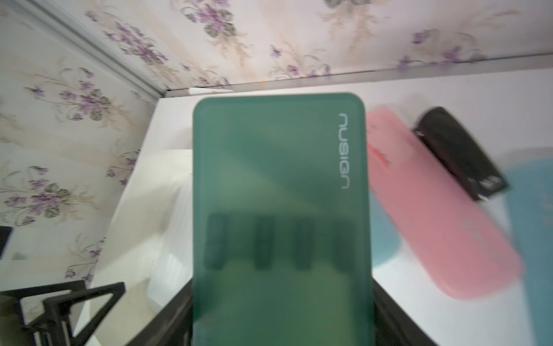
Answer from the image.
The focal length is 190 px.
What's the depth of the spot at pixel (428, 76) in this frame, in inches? Somewhere near 11.0 inches.
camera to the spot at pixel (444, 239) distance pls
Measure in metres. The camera is 0.204 metres from the spot at pixel (444, 239).
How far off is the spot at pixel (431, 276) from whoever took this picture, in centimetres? The spot at pixel (431, 276) sits about 20.6 centimetres away.
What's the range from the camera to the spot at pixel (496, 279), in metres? Depth: 0.189 metres.
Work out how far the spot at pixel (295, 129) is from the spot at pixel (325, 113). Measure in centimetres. approx 1.3 centimetres
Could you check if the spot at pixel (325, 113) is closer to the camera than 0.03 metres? no
